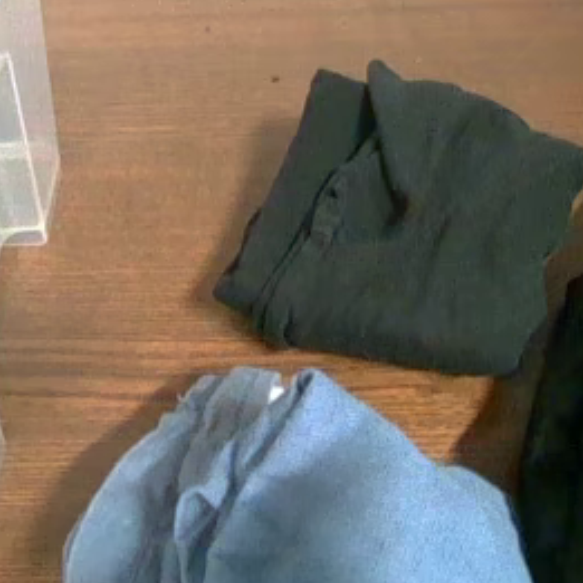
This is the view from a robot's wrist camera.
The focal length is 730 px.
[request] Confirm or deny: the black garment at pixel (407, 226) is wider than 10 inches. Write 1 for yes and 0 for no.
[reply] 0
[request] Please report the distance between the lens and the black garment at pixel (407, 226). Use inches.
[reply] around 11.1 inches
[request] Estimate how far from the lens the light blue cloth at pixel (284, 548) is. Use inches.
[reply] around 6.8 inches
